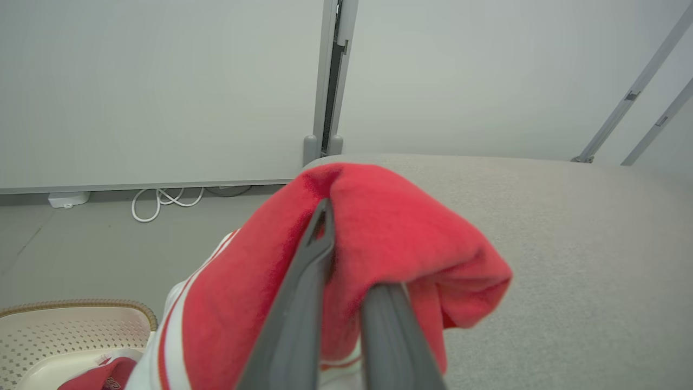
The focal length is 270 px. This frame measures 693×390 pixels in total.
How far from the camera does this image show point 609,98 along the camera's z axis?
91.3 cm

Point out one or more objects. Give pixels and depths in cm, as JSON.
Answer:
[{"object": "mostly red fabric garment", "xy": [100, 376], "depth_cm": 32.7}]

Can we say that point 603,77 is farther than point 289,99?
Yes

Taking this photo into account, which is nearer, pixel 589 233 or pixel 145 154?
pixel 589 233

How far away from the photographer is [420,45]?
679 mm

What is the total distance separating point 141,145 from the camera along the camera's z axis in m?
0.691

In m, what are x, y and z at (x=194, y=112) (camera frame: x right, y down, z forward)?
(-0.382, -0.204, 0.670)

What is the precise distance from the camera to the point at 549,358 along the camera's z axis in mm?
247

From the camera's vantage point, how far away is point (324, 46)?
641 mm

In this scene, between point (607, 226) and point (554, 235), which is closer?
point (554, 235)

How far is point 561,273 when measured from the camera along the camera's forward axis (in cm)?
32.3

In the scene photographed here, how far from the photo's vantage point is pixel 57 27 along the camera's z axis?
0.494 meters

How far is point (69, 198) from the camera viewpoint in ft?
2.440

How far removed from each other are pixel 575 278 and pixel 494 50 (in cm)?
65.7

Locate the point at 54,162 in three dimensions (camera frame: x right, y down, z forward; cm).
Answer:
(-76.2, -8.1, 66.0)

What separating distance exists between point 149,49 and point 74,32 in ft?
0.457

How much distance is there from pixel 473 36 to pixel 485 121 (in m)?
0.292

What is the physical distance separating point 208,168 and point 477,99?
2.772ft
